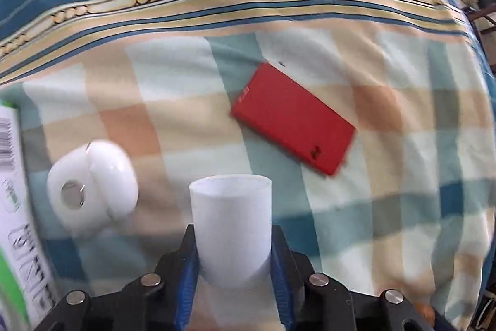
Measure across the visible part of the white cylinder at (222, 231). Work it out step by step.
Physical size ≈ 3.0 cm
Edges: (195, 233), (271, 229)
Size in pixels = sqrt((271 - 195)^2 + (233 - 229)^2) = 76 px
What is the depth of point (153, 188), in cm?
13.0
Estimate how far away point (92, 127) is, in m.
0.123
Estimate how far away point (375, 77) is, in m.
0.128
